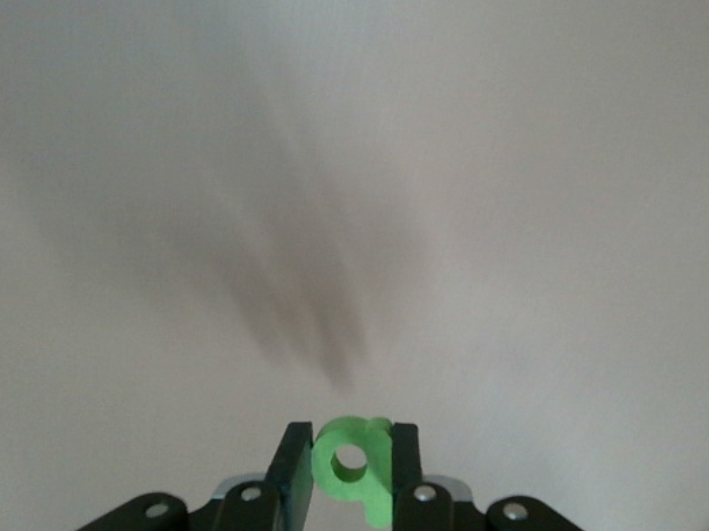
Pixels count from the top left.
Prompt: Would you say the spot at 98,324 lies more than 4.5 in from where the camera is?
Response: yes

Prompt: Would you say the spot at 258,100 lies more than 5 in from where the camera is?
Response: yes

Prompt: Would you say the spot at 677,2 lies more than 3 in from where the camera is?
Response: yes

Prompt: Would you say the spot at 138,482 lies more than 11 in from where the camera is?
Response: no

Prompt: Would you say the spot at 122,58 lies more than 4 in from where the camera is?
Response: yes

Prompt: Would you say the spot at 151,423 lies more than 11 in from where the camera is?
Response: no

